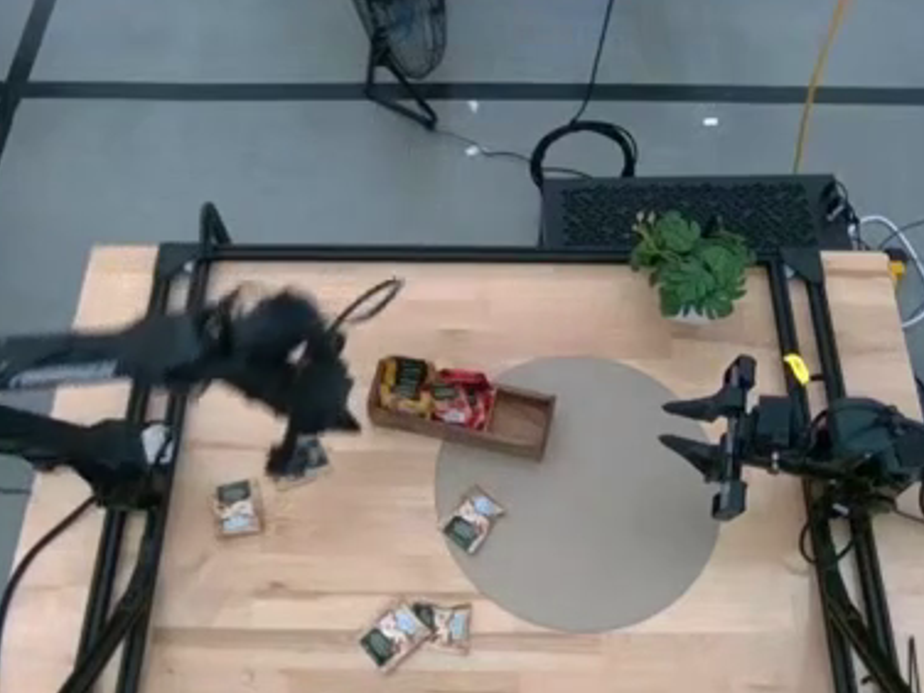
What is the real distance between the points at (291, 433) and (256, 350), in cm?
12.3
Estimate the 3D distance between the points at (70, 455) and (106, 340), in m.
0.201
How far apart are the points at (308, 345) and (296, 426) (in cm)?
10.3
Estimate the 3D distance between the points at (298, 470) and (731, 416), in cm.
48.0
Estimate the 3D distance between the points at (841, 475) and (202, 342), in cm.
67.7
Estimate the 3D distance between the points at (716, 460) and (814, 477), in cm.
11.8
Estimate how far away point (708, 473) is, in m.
0.854
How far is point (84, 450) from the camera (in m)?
0.867
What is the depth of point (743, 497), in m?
0.807
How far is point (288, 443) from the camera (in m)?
0.851
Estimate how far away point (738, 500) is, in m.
0.806
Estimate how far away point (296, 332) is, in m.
0.781
